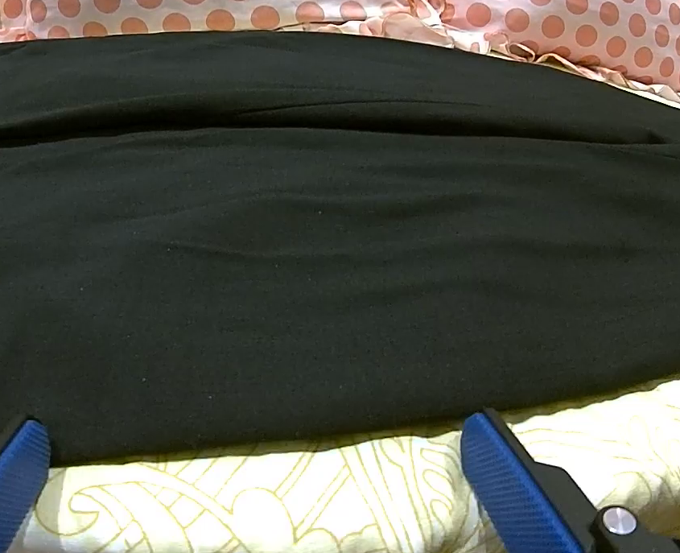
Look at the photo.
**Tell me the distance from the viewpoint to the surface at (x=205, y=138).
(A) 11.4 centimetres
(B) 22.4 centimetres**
B

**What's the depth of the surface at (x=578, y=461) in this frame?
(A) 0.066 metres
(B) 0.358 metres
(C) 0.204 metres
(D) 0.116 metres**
D

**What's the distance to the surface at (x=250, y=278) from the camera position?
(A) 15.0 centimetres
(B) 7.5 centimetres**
A

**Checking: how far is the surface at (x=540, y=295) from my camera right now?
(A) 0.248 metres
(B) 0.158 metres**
B

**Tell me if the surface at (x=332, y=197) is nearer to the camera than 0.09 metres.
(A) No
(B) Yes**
A

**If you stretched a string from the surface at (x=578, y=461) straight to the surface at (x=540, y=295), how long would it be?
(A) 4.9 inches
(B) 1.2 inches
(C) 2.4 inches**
C

